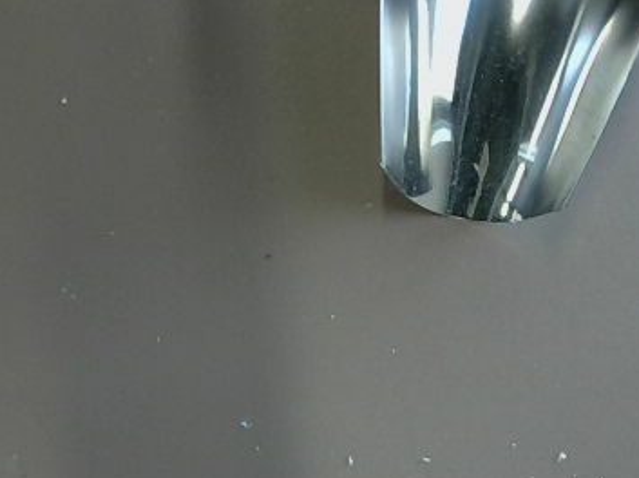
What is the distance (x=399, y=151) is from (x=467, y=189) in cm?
2.9

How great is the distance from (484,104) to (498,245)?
0.06 meters

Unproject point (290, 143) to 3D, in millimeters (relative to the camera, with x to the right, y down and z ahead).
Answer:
(-11, -36, 318)

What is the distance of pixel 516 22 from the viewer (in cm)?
28.8

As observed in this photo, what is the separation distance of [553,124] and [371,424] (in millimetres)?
131

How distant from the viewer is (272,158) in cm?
31.8

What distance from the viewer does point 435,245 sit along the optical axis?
0.32 meters

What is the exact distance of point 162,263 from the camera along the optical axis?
12.73 inches

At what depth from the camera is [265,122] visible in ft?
1.04

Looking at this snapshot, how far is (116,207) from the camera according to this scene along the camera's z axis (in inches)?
12.75

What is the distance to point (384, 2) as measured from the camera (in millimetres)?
283

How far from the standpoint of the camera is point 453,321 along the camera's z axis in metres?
0.32

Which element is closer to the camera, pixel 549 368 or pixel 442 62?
pixel 442 62

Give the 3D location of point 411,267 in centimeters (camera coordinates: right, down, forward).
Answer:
(3.5, 1.1, 31.6)

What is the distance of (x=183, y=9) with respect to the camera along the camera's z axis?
0.32m

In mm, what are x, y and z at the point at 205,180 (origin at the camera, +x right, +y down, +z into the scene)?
(-43, -22, 321)

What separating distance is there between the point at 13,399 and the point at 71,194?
0.267ft

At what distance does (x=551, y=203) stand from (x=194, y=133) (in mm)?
135

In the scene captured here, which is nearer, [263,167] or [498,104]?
[498,104]

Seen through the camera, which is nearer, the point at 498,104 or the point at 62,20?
the point at 498,104

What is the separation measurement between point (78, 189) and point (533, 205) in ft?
0.56
